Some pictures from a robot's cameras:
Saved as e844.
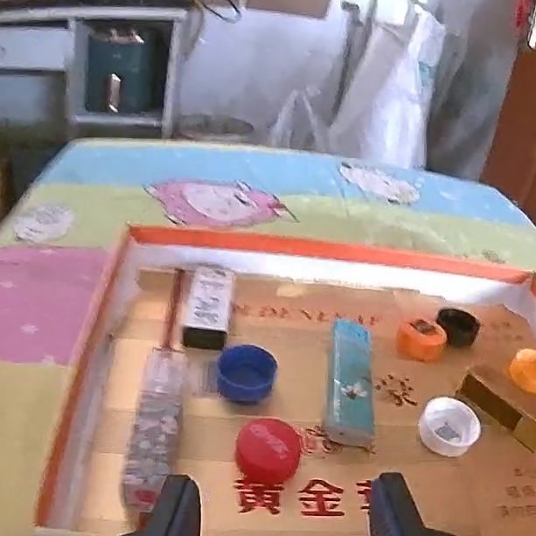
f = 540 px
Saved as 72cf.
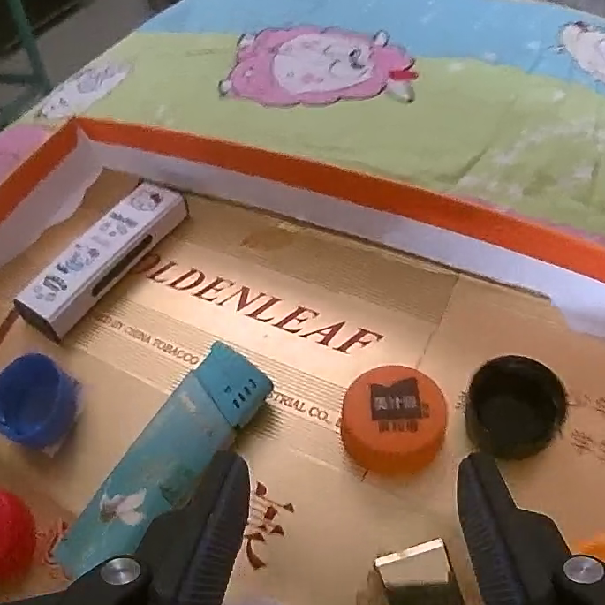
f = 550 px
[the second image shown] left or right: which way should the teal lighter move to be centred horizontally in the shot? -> right
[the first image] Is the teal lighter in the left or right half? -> right
